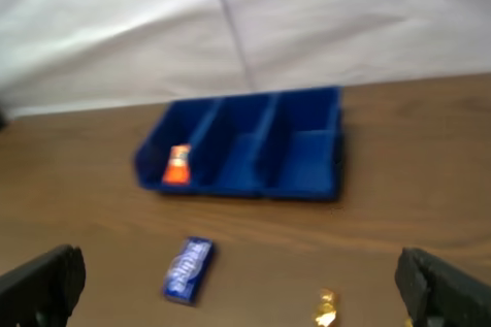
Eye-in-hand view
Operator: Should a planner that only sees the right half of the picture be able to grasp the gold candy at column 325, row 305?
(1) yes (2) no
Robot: 1
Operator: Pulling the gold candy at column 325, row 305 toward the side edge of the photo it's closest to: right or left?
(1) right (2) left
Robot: 1
